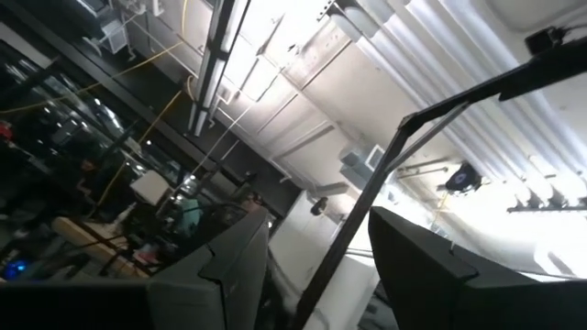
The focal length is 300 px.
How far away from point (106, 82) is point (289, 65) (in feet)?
9.205

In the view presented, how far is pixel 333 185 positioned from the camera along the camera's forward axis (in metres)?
3.817

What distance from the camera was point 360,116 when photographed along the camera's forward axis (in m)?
2.656

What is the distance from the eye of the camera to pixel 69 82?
3.786 metres

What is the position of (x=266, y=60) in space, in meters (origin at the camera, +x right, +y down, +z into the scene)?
(-0.280, -1.028, 2.854)

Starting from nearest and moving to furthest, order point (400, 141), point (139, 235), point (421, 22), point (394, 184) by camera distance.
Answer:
point (400, 141) < point (421, 22) < point (139, 235) < point (394, 184)

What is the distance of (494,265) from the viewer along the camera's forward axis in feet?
0.209

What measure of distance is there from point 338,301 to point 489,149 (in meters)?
2.790

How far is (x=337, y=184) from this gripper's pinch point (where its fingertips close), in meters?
3.694

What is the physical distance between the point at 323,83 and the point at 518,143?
1.553 m

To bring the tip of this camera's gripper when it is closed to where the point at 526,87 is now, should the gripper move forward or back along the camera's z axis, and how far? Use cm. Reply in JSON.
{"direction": "forward", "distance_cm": 52.2}

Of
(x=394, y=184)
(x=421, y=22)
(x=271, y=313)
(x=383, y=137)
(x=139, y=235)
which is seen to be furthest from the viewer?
(x=394, y=184)

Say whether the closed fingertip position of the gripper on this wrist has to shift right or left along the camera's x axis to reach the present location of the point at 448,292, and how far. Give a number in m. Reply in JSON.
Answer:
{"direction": "right", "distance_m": 0.022}

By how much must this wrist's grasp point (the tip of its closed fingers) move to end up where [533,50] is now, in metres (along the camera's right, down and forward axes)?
(0.475, -0.258, 0.490)

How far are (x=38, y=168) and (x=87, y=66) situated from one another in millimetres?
1445

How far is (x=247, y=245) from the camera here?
0.242ft

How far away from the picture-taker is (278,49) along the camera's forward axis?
8.708 feet

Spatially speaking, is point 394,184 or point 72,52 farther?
point 72,52

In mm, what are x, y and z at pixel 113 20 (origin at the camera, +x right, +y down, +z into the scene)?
(-2291, -1852, 3695)

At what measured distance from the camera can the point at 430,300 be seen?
68 mm

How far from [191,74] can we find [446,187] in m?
3.419

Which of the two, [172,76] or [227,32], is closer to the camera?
[227,32]

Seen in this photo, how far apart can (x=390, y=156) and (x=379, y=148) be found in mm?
1970

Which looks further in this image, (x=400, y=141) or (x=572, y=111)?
(x=572, y=111)

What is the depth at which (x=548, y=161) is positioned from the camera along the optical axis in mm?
1526

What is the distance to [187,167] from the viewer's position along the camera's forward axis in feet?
13.573

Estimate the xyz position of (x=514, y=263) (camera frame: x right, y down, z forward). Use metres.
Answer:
(2.093, 0.918, 2.813)
